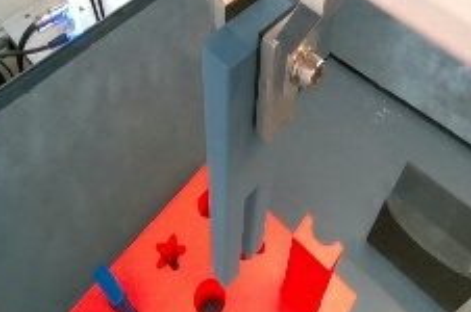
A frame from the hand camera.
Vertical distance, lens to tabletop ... 41 cm
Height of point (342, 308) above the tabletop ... 5 cm
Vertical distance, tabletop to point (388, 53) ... 4 cm
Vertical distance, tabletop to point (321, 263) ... 15 cm
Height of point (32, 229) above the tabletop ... 9 cm
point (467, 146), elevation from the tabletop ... 0 cm
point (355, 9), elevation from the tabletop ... 6 cm
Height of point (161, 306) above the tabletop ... 5 cm
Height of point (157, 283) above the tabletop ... 5 cm
